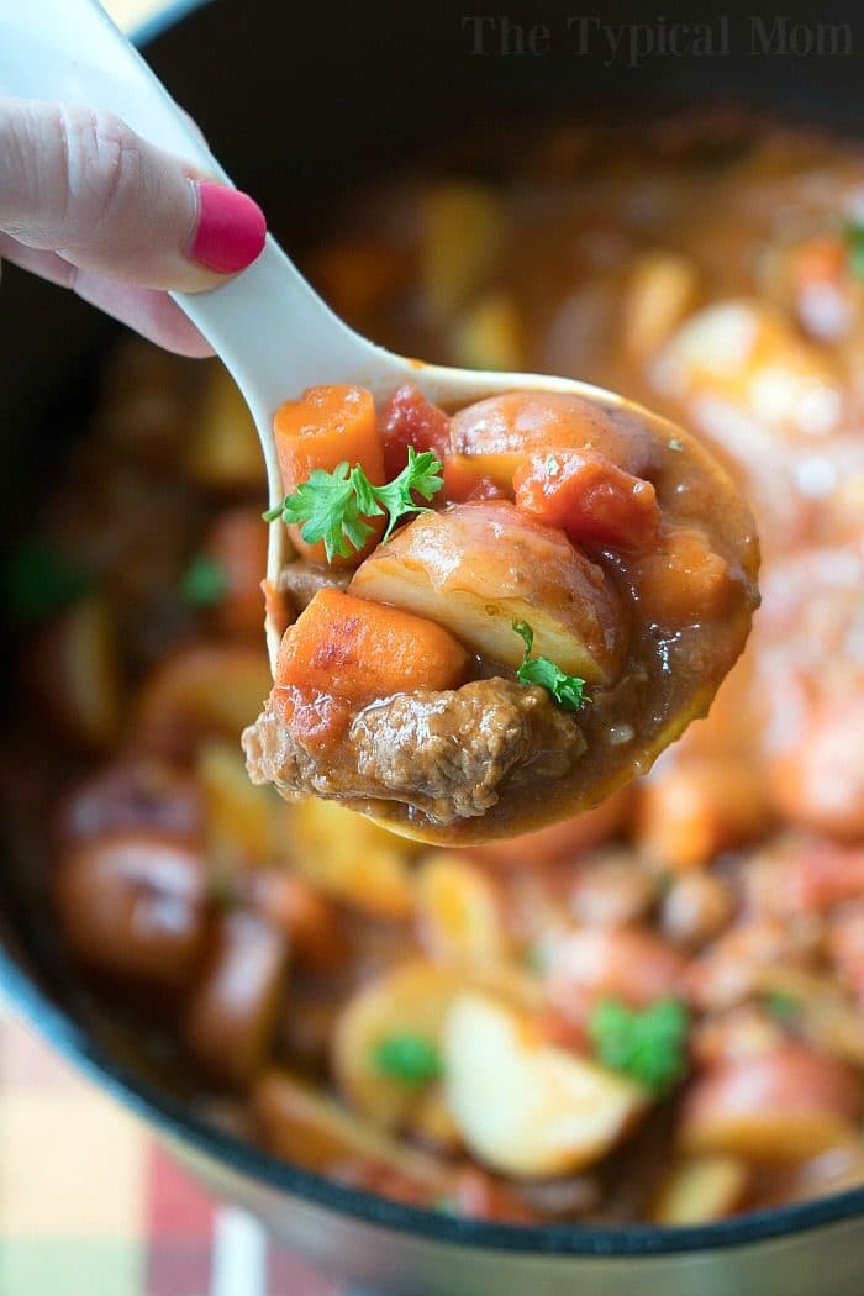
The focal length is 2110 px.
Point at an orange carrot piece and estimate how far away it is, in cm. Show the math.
Location: (365, 651)
Opposite edges: (282, 647), (467, 656)
Span in pixels = √((467 - 282)² + (656 - 647)²) = 185 px
Real span ≈ 2.5 cm
Distance = focal length · real span / span in pixels = 2110 · 2.5 / 185 = 28.5 cm
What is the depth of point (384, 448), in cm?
31.5
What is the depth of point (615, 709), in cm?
29.6
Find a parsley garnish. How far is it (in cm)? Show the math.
Location: (357, 501)
Opposite edges: (265, 521), (441, 475)
Span in pixels = √((441 - 265)² + (521 - 475)²) = 182 px
Real span ≈ 2.5 cm
Distance = focal length · real span / span in pixels = 2110 · 2.5 / 182 = 29.0 cm
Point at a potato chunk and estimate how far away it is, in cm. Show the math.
Location: (501, 586)
Opposite edges: (385, 544), (623, 632)
Span in pixels = √((623 - 385)² + (632 - 544)²) = 254 px
Real span ≈ 3.5 cm
Distance = focal length · real span / span in pixels = 2110 · 3.5 / 254 = 29.1 cm
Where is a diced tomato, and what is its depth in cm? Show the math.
Location: (588, 498)
Opposite edges: (516, 470), (658, 526)
Span in pixels = √((658 - 516)² + (526 - 470)²) = 153 px
Real span ≈ 2.1 cm
Distance = focal length · real span / span in pixels = 2110 · 2.1 / 153 = 29.0 cm
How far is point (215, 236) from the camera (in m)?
0.313
